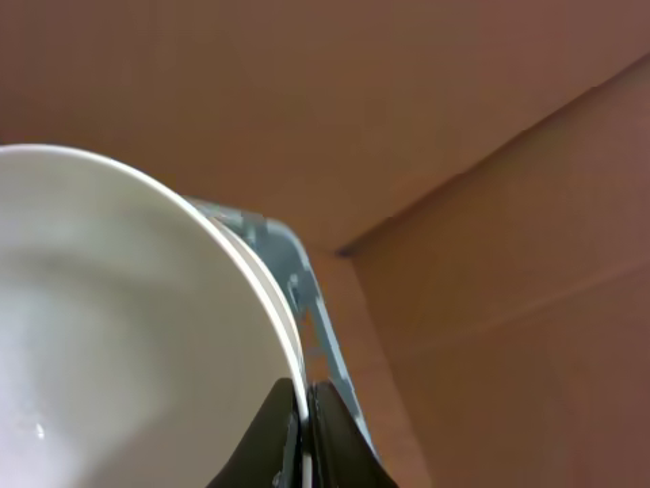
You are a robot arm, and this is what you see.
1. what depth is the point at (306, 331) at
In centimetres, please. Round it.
It's about 36 centimetres away.
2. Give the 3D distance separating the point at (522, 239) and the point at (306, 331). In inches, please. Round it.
Close to 13 inches.
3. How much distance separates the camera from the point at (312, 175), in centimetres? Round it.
Looks like 46 centimetres.
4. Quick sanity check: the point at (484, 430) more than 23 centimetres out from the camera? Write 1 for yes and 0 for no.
1
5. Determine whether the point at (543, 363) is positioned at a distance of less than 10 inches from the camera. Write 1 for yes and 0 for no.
0
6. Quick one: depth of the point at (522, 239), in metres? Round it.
It's 0.55 metres away.
